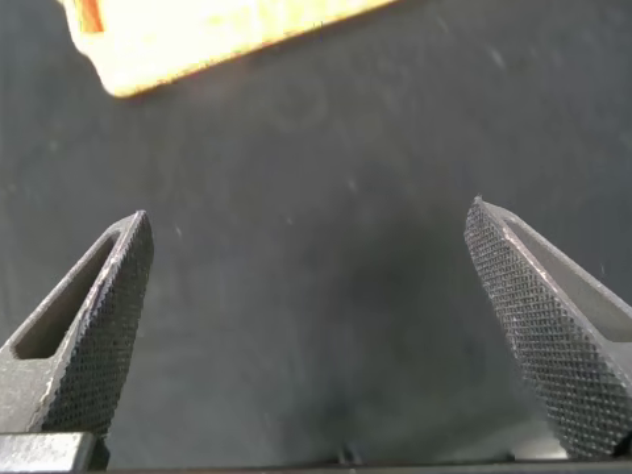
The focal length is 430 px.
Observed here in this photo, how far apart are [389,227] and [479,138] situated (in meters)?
0.132

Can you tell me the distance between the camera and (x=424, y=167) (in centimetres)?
41.3

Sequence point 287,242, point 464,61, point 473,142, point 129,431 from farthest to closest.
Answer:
point 464,61 > point 473,142 > point 287,242 > point 129,431

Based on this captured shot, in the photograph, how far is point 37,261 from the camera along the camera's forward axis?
1.241ft

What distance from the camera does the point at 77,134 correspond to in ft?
1.439

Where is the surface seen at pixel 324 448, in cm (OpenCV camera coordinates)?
(0.6, 15.6, 31.6)

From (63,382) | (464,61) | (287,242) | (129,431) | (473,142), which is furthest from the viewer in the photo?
(464,61)

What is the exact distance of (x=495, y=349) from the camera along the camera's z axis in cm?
34.4

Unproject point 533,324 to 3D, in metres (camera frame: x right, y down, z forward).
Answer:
(0.046, 0.019, 0.096)

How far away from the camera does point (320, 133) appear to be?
1.417ft

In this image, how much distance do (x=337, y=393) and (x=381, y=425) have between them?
0.127 ft

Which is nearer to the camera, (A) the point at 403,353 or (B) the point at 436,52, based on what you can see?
(A) the point at 403,353

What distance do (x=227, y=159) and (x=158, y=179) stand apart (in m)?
0.071

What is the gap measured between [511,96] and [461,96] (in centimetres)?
4.8

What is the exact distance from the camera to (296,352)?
1.129 feet

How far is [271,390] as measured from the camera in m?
0.332

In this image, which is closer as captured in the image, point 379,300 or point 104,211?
point 379,300

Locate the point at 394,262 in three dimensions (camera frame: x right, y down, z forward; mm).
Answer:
(66, 22, 375)

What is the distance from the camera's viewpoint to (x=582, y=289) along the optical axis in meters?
0.091

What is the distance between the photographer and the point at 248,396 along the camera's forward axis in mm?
330

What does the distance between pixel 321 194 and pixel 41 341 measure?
0.338 metres

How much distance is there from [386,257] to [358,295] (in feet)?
0.139

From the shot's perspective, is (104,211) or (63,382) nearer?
(63,382)
